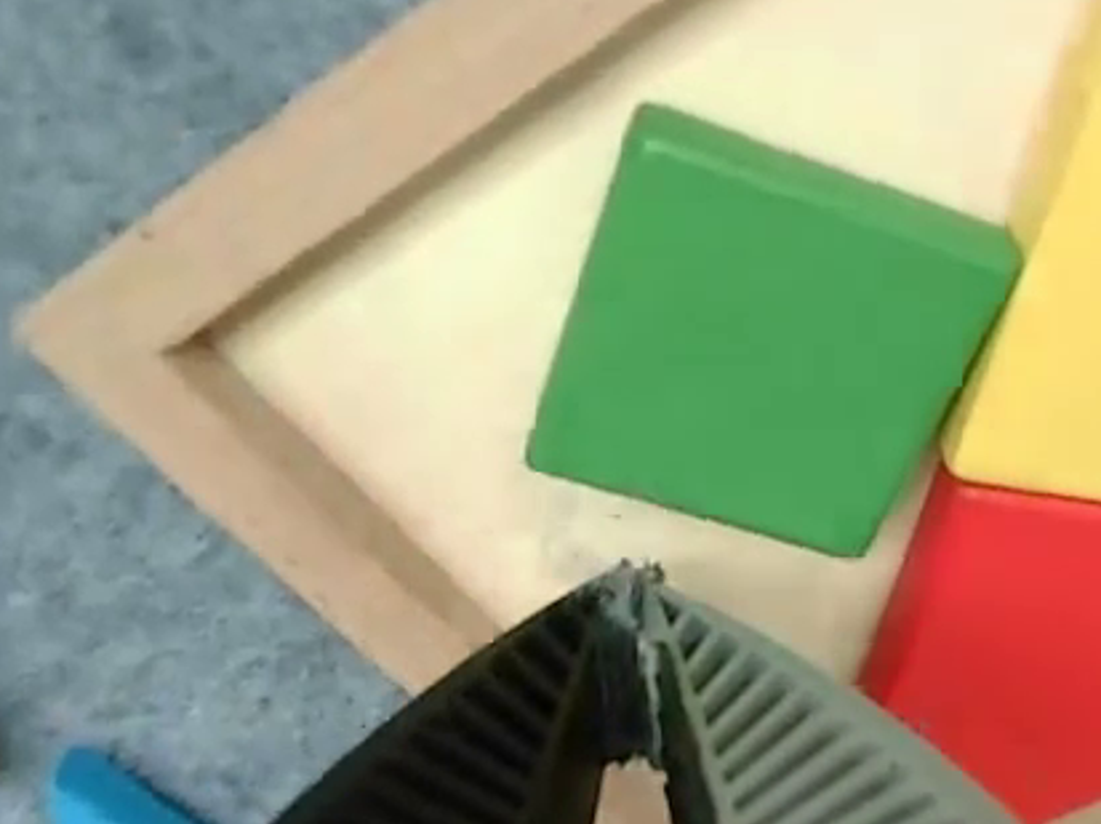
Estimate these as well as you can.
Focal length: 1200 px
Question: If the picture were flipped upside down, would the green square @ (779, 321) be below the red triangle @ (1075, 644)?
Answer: Yes

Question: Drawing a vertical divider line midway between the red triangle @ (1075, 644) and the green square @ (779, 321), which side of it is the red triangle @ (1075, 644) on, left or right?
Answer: Right

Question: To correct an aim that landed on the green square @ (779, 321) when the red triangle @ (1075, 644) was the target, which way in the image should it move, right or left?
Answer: Right

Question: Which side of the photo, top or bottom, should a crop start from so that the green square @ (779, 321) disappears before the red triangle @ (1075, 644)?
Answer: Top

